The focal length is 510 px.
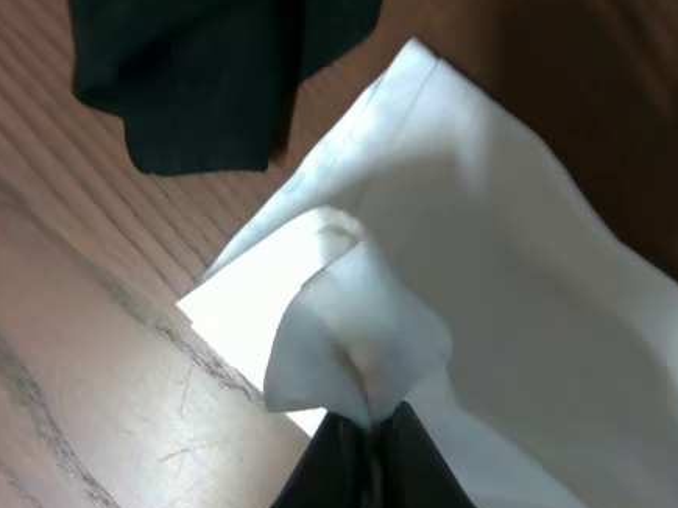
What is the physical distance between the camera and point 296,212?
18.0cm

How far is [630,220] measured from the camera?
180 millimetres

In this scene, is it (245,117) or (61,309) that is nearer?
(245,117)

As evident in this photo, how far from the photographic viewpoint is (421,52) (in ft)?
0.580

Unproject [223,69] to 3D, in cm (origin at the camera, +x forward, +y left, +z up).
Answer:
(15.0, 3.4, 5.4)

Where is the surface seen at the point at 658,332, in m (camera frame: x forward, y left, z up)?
(0.181, -0.120, -0.030)

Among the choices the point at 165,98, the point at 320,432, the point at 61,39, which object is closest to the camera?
the point at 320,432

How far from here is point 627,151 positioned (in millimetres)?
179

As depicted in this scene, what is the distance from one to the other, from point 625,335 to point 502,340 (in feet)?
0.153

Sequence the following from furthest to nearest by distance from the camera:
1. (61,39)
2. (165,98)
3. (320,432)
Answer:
1. (61,39)
2. (165,98)
3. (320,432)

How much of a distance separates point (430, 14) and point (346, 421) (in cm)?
14.9

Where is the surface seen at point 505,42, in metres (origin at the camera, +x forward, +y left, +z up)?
(0.177, -0.060, 0.076)

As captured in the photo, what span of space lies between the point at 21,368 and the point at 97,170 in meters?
0.075

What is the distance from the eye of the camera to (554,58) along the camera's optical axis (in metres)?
0.177

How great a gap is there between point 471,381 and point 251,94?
12.5 cm

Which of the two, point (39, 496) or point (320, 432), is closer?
point (320, 432)

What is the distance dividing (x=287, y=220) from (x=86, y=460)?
0.112m

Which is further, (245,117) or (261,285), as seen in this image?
(261,285)

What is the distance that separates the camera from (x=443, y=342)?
0.603 ft

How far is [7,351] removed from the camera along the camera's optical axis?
0.184m

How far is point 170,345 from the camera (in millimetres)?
183

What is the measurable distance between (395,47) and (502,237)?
0.255ft

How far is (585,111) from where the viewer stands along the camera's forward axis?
0.584 ft
